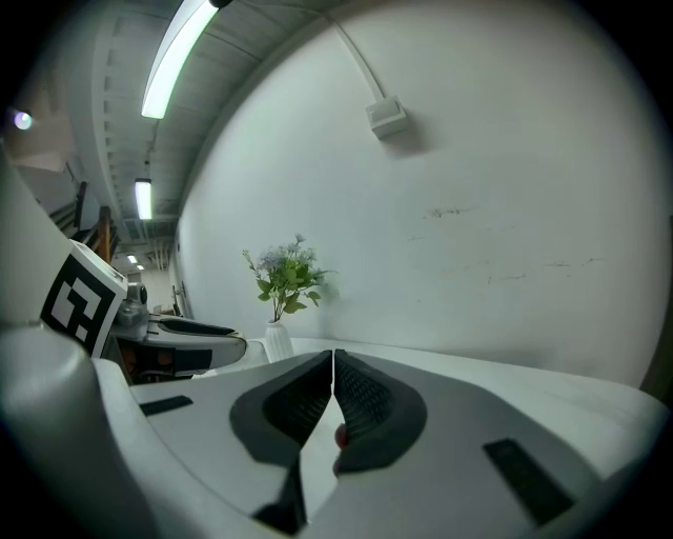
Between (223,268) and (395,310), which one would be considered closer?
(395,310)

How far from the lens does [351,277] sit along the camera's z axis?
415 millimetres

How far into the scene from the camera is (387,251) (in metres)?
0.356

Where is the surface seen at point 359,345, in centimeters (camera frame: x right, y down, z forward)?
(6.4, 20.5, 40.8)

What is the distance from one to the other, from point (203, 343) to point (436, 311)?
39.4 cm

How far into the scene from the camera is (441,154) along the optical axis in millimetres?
258

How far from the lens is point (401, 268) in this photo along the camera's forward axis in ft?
1.129

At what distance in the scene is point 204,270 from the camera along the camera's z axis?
1211mm

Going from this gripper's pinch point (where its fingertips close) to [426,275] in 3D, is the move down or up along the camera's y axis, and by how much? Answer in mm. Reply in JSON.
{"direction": "up", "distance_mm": 43}

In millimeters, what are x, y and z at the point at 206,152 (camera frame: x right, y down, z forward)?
(-1228, -1131, 1046)

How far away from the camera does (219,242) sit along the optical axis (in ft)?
2.964

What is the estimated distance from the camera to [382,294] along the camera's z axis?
14.80 inches

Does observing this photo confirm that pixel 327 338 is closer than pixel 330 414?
No

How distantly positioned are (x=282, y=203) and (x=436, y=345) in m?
0.627

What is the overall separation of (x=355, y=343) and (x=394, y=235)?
0.306 m

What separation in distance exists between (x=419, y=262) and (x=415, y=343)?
195mm

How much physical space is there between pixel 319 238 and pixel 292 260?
135 mm

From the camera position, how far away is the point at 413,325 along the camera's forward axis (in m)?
0.340

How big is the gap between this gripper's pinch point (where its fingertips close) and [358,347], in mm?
339

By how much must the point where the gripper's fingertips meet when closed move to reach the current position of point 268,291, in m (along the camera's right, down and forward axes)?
(-0.153, -0.004, 0.256)

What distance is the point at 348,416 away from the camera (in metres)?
0.082

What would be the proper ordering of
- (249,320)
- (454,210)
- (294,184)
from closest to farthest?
(454,210) < (294,184) < (249,320)

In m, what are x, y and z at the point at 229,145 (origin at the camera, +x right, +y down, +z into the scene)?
(-0.679, -0.802, 0.748)

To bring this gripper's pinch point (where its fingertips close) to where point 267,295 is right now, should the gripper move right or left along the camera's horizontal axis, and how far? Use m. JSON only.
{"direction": "left", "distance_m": 0.155}

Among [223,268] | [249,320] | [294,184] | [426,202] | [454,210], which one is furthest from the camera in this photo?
[223,268]

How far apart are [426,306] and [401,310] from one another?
59mm

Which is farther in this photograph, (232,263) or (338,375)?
(232,263)
